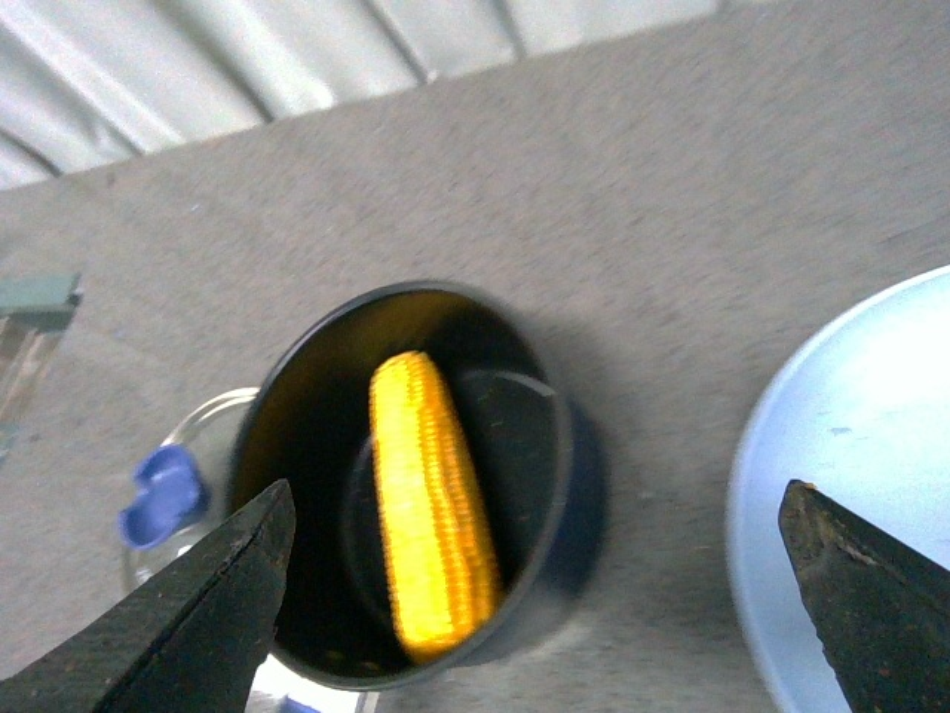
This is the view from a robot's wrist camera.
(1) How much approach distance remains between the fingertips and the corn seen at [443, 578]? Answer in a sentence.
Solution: Along the gripper's pointing direction, the corn lies ahead of the fingertips by 9.2 cm.
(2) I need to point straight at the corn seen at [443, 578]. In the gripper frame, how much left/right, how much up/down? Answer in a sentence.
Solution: To line the gripper up with the corn seen at [443, 578] in its own frame, it should move 2.2 cm to the left and 13.0 cm down.
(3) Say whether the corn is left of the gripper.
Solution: Yes
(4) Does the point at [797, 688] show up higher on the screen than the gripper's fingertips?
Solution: No.
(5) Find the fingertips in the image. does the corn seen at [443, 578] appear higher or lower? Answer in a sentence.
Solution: The corn seen at [443, 578] is lower in the image.
